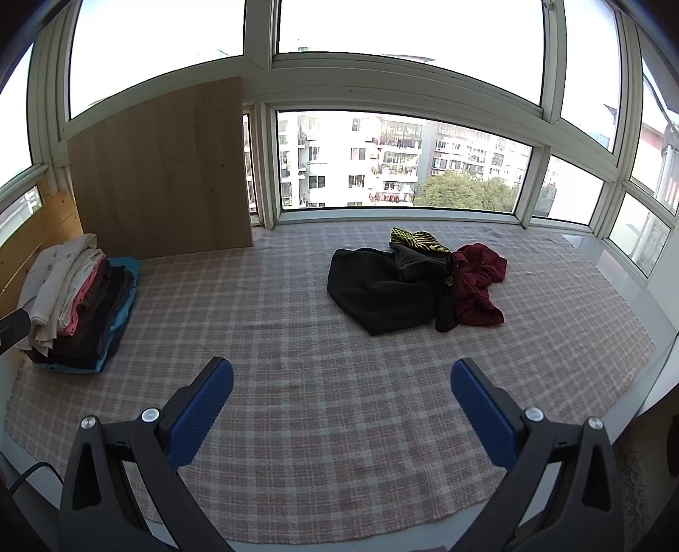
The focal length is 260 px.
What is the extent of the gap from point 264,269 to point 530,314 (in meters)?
0.596

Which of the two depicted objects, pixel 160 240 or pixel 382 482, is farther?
pixel 160 240

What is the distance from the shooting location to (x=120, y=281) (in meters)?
0.417

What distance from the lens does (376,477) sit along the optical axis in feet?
0.818

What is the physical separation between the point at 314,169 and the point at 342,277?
333 millimetres

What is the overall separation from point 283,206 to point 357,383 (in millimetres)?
537

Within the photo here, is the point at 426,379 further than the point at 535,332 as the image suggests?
No

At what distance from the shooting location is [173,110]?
1.300 feet

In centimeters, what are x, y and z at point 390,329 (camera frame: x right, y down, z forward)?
(8.3, 7.7, 42.6)

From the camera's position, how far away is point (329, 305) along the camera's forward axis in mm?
472

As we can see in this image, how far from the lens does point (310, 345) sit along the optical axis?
0.403m

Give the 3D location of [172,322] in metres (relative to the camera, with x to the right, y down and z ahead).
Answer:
(-0.318, 0.076, 0.418)

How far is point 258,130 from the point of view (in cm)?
50.7

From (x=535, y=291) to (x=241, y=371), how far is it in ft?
2.179

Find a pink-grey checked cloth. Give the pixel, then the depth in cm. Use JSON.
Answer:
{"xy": [297, 340], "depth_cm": 41.1}

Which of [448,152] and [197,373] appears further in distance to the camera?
[448,152]

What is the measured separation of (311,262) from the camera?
1.871 ft

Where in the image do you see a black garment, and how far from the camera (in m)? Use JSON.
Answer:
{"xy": [382, 289], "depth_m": 0.466}

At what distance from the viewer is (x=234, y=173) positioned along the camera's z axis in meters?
0.512
